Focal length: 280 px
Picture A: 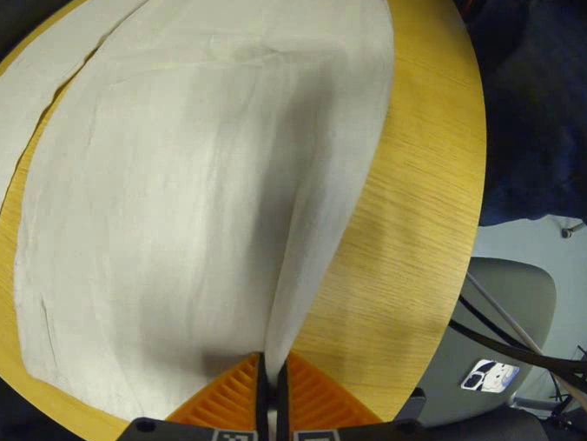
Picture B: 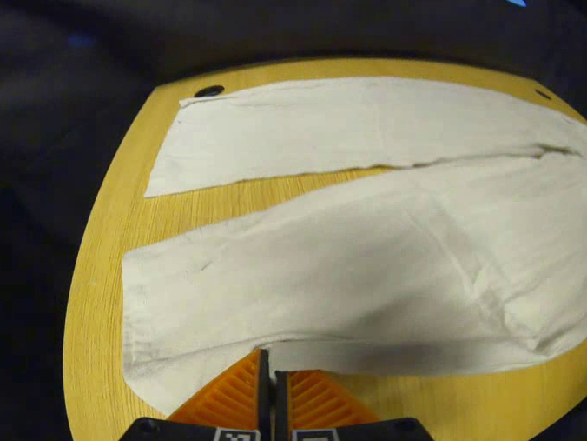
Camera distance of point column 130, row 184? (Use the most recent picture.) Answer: It's roughly 28.9 cm from the lens.
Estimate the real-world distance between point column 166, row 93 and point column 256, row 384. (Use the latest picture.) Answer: ~51.5 cm
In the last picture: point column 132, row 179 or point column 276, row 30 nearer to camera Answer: Going with point column 132, row 179.
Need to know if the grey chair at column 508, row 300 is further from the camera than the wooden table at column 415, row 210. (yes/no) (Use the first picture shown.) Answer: Yes.
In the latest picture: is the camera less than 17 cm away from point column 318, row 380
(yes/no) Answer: Yes.
